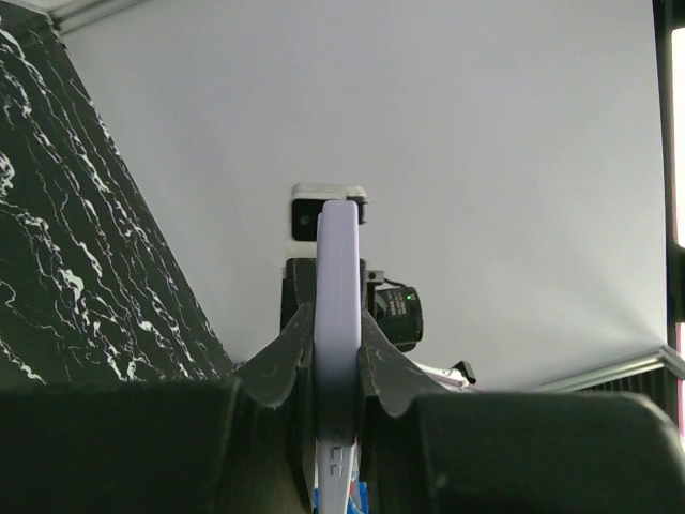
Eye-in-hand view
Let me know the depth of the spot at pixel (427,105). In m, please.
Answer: 0.756 m
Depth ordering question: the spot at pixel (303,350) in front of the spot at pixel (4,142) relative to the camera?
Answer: yes
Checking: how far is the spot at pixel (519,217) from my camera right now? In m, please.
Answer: 0.834 m
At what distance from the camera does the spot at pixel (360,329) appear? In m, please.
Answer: 0.112 m
